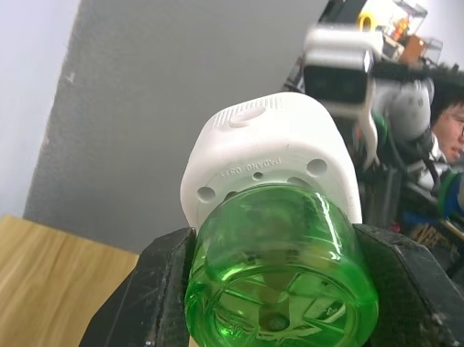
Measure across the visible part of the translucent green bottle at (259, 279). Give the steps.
Actual span ≈ 3.9 cm
Edges: (190, 279), (370, 279)
Span in pixels = 370 - 190 = 180 px
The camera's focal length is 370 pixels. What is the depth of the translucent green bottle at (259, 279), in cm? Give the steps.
Distance = focal length × actual span / span in pixels = 370 × 3.9 / 180 = 8.0 cm
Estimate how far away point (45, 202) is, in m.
0.67
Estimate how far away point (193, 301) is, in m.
0.08
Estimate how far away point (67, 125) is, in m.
0.61
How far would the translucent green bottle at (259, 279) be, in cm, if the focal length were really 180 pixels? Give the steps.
Distance = focal length × actual span / span in pixels = 180 × 3.9 / 180 = 3.9 cm
